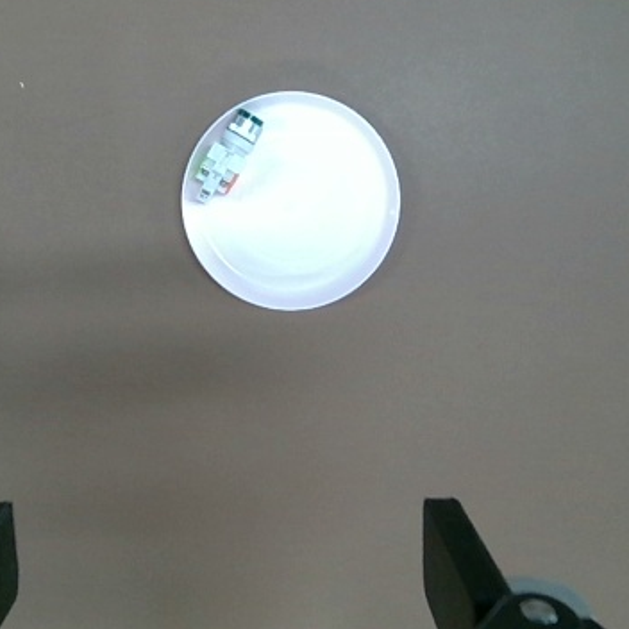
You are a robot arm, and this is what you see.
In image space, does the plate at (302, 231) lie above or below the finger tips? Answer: Above
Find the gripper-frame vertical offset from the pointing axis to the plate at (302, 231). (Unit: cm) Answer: Up 3.5 cm
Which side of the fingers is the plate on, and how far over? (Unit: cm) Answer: Right 4.8 cm
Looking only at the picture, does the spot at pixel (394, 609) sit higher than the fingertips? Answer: No
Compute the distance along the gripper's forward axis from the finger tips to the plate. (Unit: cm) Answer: About 44.5 cm
